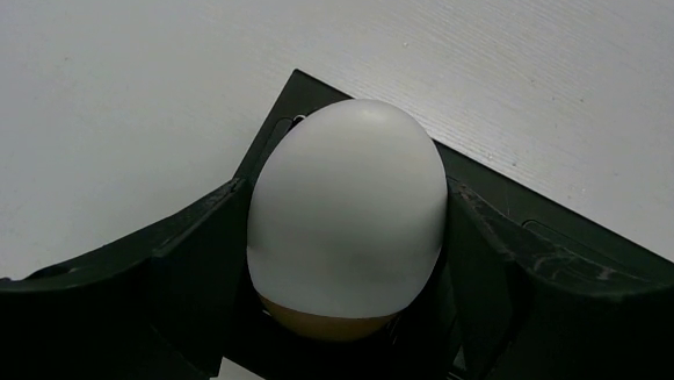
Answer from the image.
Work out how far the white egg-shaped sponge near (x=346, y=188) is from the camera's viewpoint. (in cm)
Approx. 13.0 cm
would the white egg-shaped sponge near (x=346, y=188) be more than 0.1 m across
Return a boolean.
False
